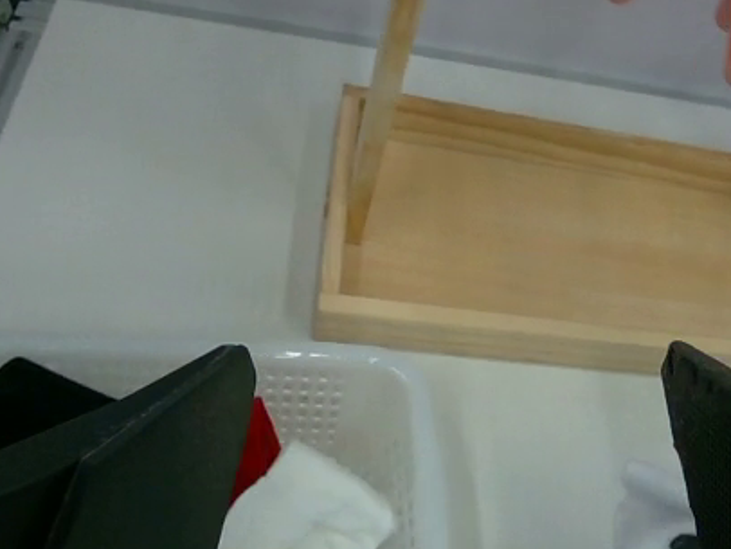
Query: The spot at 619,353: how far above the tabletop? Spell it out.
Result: thirty-four millimetres
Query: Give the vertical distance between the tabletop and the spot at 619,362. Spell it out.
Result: seventeen millimetres
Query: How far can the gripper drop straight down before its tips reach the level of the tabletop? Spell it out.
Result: three hundred seventy millimetres
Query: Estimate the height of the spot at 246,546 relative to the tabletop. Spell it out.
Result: ninety-one millimetres
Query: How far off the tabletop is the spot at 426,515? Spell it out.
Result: one hundred two millimetres
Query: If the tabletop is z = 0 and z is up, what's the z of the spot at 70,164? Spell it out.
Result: zero millimetres
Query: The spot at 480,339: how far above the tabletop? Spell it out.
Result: thirty-one millimetres
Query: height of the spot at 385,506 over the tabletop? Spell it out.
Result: eighty millimetres
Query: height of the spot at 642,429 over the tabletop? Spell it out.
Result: zero millimetres
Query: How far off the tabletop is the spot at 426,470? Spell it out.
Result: one hundred three millimetres
